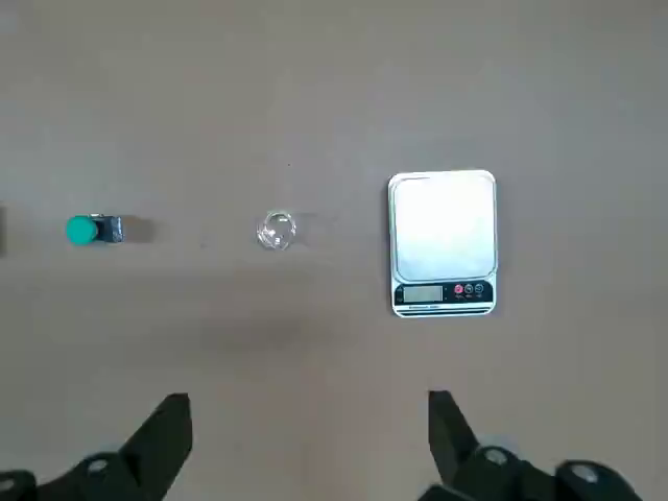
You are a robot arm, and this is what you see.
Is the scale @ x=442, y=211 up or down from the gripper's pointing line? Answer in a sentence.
In the gripper's frame, pointing straight at the scale @ x=442, y=211 requires the gripper to move up.
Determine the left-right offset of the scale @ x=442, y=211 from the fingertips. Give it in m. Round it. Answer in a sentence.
The left/right displacement of the scale @ x=442, y=211 relative to the tool tip is 0.15 meters right.
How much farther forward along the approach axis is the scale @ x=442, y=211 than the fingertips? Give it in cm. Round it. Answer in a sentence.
The gripper's remaining advance to be level with the scale @ x=442, y=211 is 40 centimeters.
